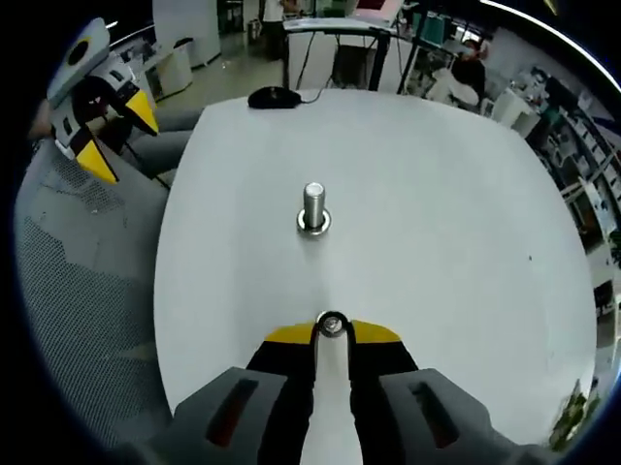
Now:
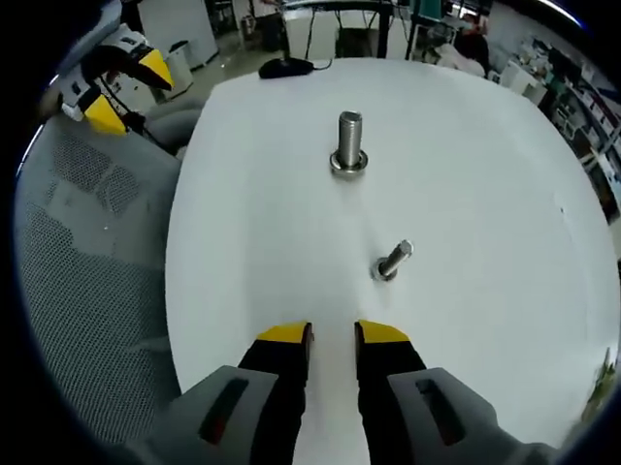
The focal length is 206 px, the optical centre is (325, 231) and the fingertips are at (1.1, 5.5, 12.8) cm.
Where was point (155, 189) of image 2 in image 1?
[143, 212]
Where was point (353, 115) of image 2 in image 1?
[317, 190]
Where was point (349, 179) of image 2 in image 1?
[314, 239]
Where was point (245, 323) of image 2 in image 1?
[228, 339]
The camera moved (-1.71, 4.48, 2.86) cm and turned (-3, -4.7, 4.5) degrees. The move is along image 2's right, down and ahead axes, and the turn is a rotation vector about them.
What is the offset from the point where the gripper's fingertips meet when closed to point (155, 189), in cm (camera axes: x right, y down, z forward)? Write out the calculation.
Match in image 1: (143, 212)
Lens distortion: too large to triangulate
Depth by eye ≈ 19.3 cm
Right of the camera ≈ -21.9 cm
Down from the camera ≈ -5.4 cm
Offset = (right, down, depth) - fingertips = (-21.9, -5.4, 19.3) - (1.1, 5.5, 12.8) = (-23.0, -10.9, 6.5) cm
Between the fingers? no
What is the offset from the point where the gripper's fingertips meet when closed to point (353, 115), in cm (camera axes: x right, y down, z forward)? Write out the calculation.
Match in image 1: (317, 190)
Lens distortion: too large to triangulate
Depth by eye ≈ 14.0 cm
Right of the camera ≈ 2.2 cm
Down from the camera ≈ -8.9 cm
Offset = (right, down, depth) - fingertips = (2.2, -8.9, 14.0) - (1.1, 5.5, 12.8) = (1.1, -14.4, 1.2) cm
Between the fingers? no
